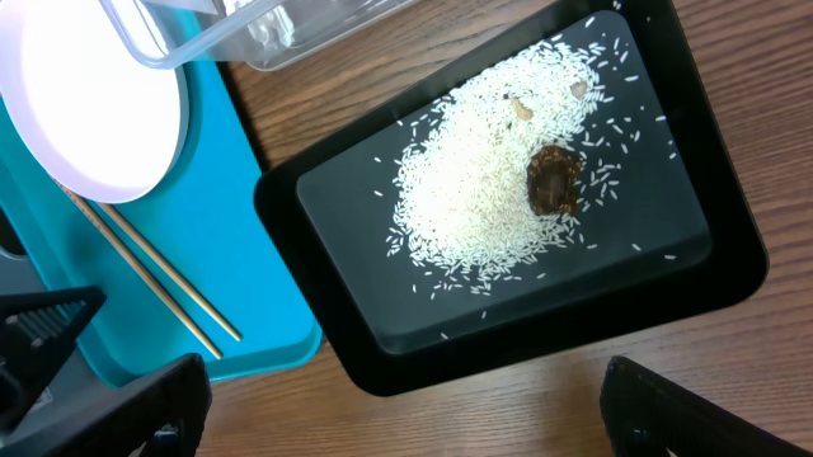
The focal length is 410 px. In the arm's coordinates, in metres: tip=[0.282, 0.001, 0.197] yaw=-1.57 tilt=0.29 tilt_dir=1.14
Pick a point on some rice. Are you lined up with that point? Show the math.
Rice: at (483, 205)
Going straight down, the gripper lands at: (483, 191)
Offset right in the image ≈ 0.001 m
Offset up in the image ≈ -0.010 m
Image right, in the arm's axes = (cos(yaw), sin(yaw)) = (cos(-1.57), sin(-1.57)) = (0.001, -1.000)
Image up, in the arm's axes = (-sin(yaw), cos(yaw)) = (1.000, 0.001)
Move = offset right × image right + offset up × image up = 0.001 × (0.001, -1.000) + (-0.010) × (1.000, 0.001) = (-0.010, -0.001) m
New position = tip + move = (0.282, 0.001) + (-0.010, -0.001) = (0.272, 0.000) m
Length of the move = √((-0.010)² + (-0.001)²) = 0.010 m
Lined up (within 0.02 m)? 0.010 < 0.02, so yes
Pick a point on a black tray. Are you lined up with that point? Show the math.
Black tray: at (370, 311)
Going straight down, the gripper lands at: (483, 191)
Offset right in the image ≈ -0.084 m
Offset up in the image ≈ -0.105 m
Image right, in the arm's axes = (cos(yaw), sin(yaw)) = (cos(-1.57), sin(-1.57)) = (0.001, -1.000)
Image up, in the arm's axes = (-sin(yaw), cos(yaw)) = (1.000, 0.001)
Move = offset right × image right + offset up × image up = -0.084 × (0.001, -1.000) + (-0.105) × (1.000, 0.001) = (-0.105, 0.084) m
New position = tip + move = (0.282, 0.001) + (-0.105, 0.084) = (0.177, 0.085) m
Length of the move = √((-0.105)² + 0.084²) = 0.134 m
Lined up (within 0.02 m)? 0.134 ≥ 0.02, so no
